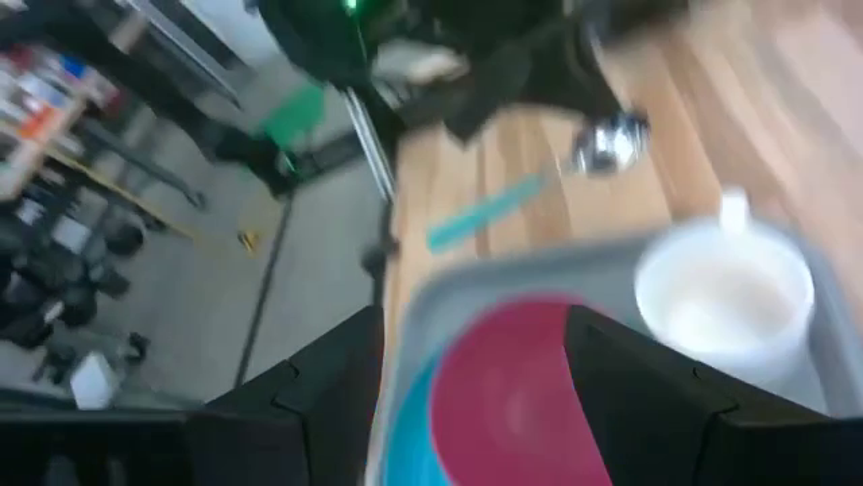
> Please report the distance between the fingertips and the teal-handled spoon. (in millimetres) Just the number.
405
